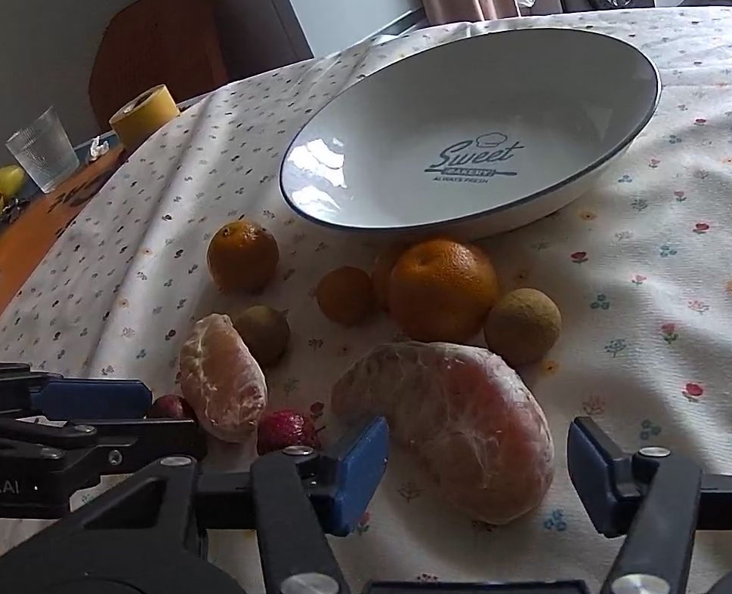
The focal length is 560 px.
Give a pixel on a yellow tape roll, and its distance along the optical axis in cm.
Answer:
(143, 111), 59.0 cm

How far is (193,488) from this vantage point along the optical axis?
85 mm

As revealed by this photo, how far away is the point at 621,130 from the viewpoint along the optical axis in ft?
0.776

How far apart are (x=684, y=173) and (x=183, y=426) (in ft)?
0.823

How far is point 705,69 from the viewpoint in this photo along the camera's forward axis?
0.964ft

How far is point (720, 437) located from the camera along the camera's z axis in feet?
0.474

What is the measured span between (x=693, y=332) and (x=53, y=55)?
59.52 inches

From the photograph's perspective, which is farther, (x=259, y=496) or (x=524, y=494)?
(x=524, y=494)

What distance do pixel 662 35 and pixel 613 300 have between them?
283mm

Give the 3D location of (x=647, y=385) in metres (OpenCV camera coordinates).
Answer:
(0.091, 0.030, 0.167)

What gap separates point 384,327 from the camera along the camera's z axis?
243 mm

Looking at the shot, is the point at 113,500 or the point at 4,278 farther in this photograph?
the point at 4,278

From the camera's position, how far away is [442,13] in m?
1.182

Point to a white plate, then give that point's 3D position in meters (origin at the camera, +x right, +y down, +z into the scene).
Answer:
[385, 126], at (0.010, -0.110, 0.352)

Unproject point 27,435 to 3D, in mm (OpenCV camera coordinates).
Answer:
(-107, 41, 147)

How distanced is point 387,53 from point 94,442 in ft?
1.374

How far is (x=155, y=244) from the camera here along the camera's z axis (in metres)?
0.379

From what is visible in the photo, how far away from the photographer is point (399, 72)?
1.180 feet

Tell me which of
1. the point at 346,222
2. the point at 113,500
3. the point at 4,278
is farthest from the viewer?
the point at 4,278
